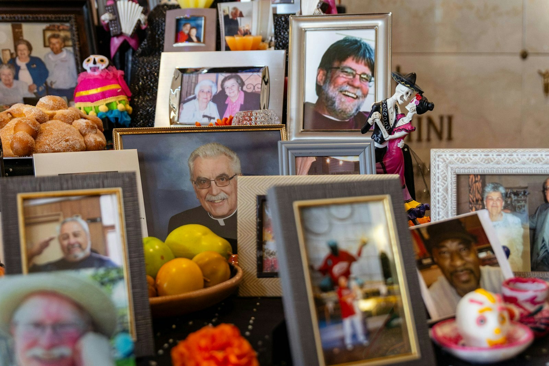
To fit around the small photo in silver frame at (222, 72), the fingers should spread 8.2 inches.
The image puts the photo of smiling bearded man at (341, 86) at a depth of 42.3 inches.
